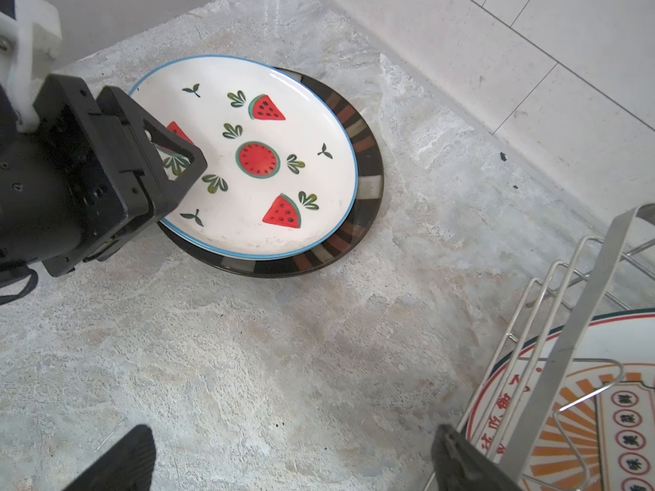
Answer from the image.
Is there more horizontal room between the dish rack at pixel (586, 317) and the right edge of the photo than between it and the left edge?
No

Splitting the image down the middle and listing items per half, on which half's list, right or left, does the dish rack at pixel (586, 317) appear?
Right

